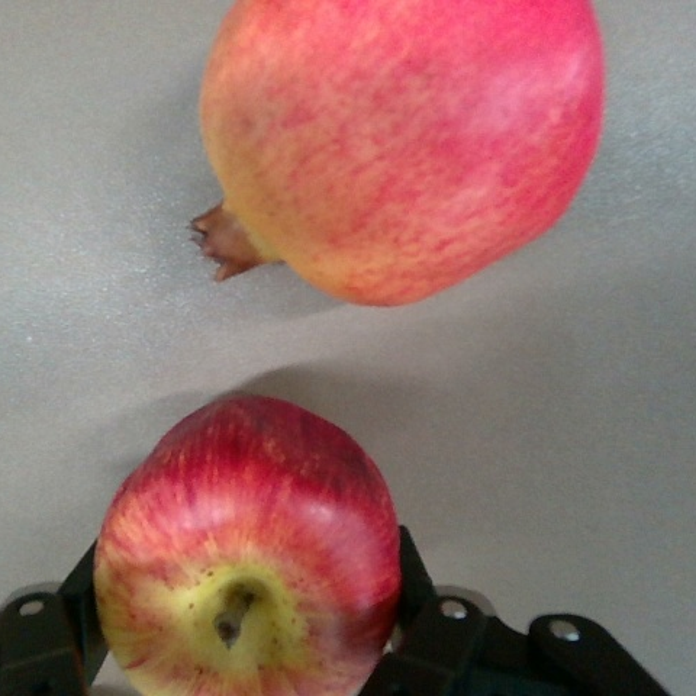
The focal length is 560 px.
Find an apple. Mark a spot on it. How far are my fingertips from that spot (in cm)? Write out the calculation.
Where the fingertips would meet: pixel (256, 566), depth ≈ 16.4 cm
Apple: pixel (247, 558), depth ≈ 10.6 cm
Forward = object depth - fingertip depth = 10.6 - 16.4 = -5.8 cm
Right of the fingertips ≈ 0.2 cm
Down from the fingertips ≈ -2.3 cm
Distance = √(forward² + right² + down²) = √((-5.8)² + 0.2² + (-2.3)²) = 6.2 cm
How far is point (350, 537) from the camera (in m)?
0.107
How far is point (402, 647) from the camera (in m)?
0.094
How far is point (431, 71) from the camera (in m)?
0.082
